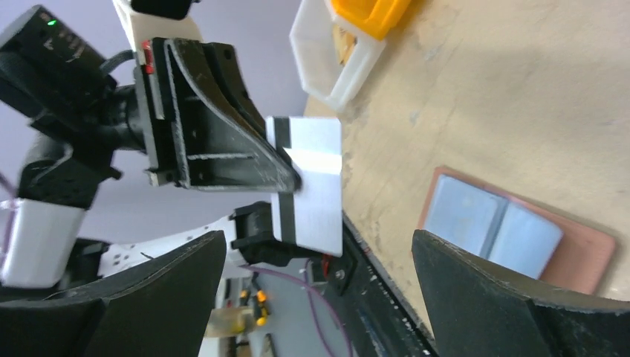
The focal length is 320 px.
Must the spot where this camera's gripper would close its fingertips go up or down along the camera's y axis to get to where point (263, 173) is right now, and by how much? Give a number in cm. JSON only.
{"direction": "up", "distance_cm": 3.2}

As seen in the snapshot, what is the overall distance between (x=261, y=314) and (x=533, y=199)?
2.320ft

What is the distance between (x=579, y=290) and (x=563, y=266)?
0.054ft

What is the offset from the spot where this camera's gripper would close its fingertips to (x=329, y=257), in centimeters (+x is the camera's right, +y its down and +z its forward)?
(1.5, 9.3, 36.8)

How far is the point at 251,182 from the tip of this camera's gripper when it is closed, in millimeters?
85

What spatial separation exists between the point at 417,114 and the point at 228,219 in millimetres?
295

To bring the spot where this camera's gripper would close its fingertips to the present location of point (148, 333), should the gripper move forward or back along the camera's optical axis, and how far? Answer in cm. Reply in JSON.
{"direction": "back", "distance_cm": 6.6}

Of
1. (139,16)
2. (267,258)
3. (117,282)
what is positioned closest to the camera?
(117,282)

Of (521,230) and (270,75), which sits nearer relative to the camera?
(521,230)

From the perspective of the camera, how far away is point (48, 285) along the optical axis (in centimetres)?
39.8

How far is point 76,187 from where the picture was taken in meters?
0.29

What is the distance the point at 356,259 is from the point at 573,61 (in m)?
0.33

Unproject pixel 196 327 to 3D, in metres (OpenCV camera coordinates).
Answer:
(-0.044, 0.051, 0.113)

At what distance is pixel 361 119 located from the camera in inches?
18.74

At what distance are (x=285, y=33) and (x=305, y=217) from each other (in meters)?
0.53

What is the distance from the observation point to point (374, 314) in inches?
16.11

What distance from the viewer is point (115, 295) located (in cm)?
7.0

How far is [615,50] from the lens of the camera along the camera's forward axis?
0.663 ft

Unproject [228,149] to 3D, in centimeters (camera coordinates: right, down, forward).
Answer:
(-6.2, -2.3, 21.7)

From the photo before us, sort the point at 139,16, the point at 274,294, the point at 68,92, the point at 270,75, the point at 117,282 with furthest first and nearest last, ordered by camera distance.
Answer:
the point at 274,294 → the point at 270,75 → the point at 68,92 → the point at 139,16 → the point at 117,282

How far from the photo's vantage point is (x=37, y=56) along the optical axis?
0.21 metres

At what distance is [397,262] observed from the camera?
38.4cm

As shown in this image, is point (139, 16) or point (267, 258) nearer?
point (139, 16)

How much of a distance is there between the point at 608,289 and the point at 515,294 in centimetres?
18.5

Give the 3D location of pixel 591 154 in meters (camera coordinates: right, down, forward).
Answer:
(0.178, -0.019, 0.210)

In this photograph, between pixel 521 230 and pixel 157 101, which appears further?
pixel 521 230

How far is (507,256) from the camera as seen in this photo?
9.77 inches
